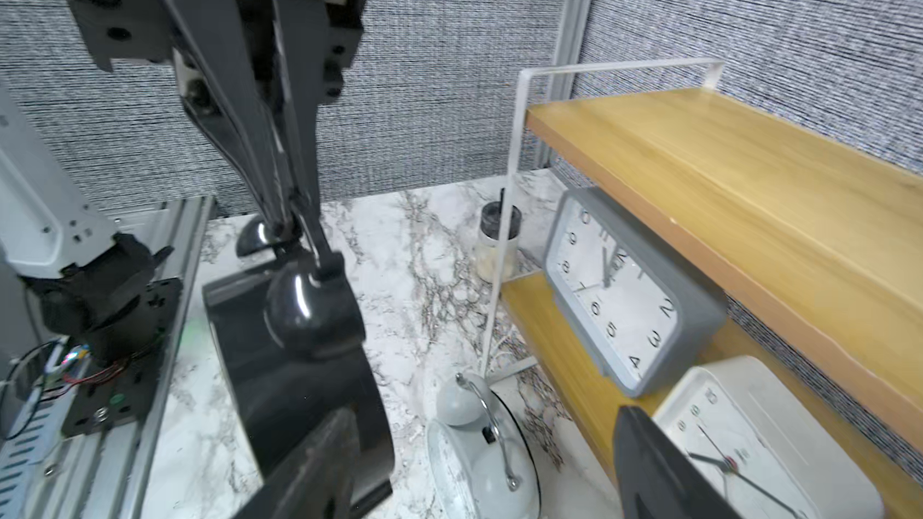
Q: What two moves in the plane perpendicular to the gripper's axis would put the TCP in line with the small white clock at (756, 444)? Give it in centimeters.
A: right: 14.1 cm, then down: 9.5 cm
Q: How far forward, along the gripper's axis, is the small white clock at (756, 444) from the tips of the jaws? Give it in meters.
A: approximately 0.063 m
